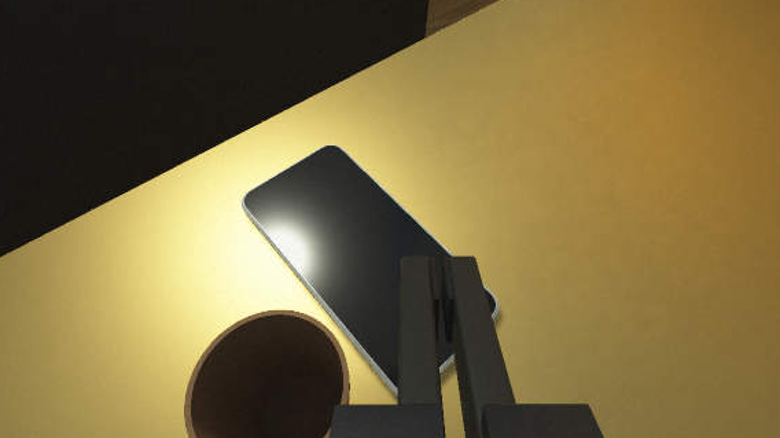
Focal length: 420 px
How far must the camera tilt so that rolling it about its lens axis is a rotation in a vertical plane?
about 60 deg
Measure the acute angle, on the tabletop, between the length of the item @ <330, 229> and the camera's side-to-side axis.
about 49 deg
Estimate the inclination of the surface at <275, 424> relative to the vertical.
about 90 deg
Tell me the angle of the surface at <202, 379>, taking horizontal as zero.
about 87 deg
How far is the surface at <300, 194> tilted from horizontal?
about 0 deg
